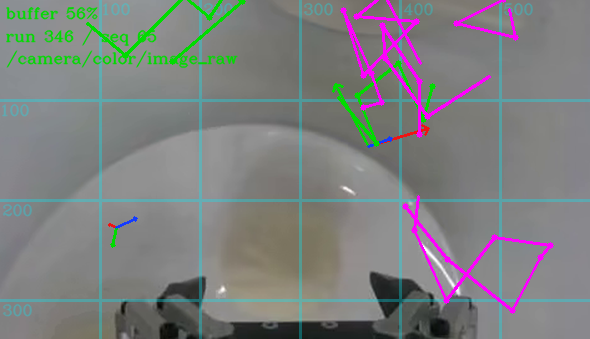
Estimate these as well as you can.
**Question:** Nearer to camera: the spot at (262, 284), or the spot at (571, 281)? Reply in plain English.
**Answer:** The spot at (262, 284), I think.

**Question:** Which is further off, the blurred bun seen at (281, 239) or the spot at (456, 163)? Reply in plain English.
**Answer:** The spot at (456, 163) is further.

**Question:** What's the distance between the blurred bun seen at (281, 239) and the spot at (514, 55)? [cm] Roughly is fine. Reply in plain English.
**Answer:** Looks like 25 cm.

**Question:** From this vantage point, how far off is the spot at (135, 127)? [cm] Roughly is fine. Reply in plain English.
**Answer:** Around 26 cm.

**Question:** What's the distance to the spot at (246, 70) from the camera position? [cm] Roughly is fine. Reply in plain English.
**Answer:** Looks like 28 cm.

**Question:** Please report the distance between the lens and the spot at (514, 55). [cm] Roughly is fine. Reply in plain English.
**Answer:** About 35 cm from the camera.

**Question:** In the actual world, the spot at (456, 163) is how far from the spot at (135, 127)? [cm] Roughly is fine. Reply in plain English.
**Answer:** ~24 cm

